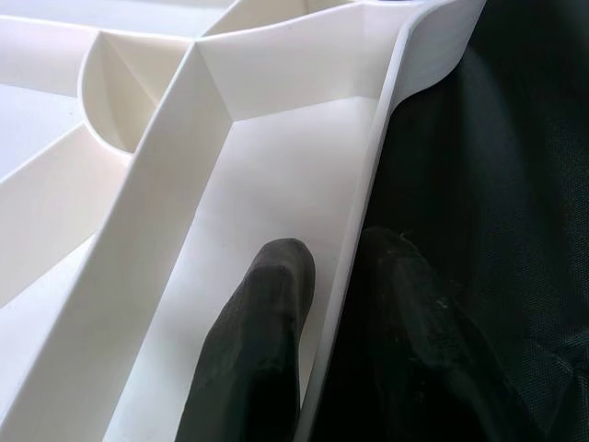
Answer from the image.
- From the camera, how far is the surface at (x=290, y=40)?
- About 11.9 cm.
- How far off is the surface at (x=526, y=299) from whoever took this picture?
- About 10.2 cm.
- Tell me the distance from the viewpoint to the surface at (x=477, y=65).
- About 14.1 cm.
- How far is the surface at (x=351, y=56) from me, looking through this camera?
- About 12.1 cm.
